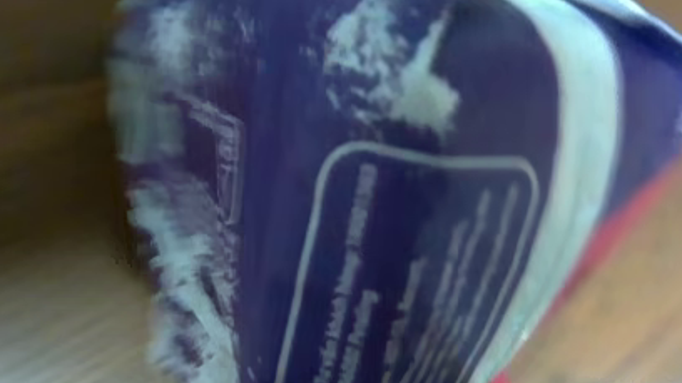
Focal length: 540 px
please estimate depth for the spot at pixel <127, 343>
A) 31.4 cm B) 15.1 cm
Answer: B)
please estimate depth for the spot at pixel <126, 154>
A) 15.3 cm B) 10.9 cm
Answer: A)
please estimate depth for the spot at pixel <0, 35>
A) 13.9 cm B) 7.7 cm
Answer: A)
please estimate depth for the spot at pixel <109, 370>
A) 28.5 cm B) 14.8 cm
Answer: B)
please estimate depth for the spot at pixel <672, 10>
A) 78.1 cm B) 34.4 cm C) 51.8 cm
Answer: B)
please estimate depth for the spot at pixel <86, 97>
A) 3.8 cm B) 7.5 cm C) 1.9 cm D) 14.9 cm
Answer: D)
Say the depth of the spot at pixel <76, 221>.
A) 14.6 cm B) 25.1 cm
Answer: A)
